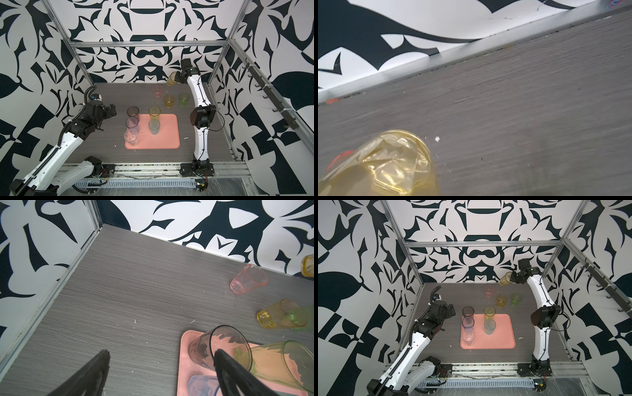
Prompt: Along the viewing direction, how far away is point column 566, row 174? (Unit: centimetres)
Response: 29.9

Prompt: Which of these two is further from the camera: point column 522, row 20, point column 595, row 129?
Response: point column 522, row 20

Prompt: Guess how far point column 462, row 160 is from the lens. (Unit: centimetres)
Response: 32.4

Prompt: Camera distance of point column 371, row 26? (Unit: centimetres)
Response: 30.9

